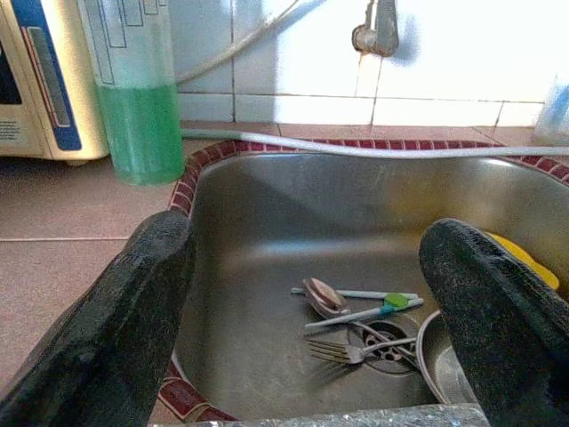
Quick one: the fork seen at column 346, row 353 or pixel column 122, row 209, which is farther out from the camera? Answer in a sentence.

As for pixel column 122, row 209 and the fork seen at column 346, row 353, the farther away is the fork seen at column 346, row 353.

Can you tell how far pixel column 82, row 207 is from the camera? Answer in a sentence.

In camera coordinates, pixel column 82, row 207 has a depth of 0.267 metres.

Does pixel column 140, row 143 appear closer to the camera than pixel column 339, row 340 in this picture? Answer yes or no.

yes

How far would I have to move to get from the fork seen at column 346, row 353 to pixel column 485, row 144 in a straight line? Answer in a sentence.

The straight-line distance between the fork seen at column 346, row 353 and pixel column 485, row 144 is 0.311 metres.

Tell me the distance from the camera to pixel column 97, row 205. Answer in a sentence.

The distance between the camera and pixel column 97, row 205 comes out to 0.272 metres.

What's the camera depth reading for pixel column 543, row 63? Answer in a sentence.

In camera coordinates, pixel column 543, row 63 has a depth of 0.487 metres.

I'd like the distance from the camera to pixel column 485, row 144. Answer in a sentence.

Pixel column 485, row 144 sits 0.448 metres from the camera.

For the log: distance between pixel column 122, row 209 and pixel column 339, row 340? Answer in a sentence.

Pixel column 122, row 209 and pixel column 339, row 340 sit about 0.242 metres from each other.

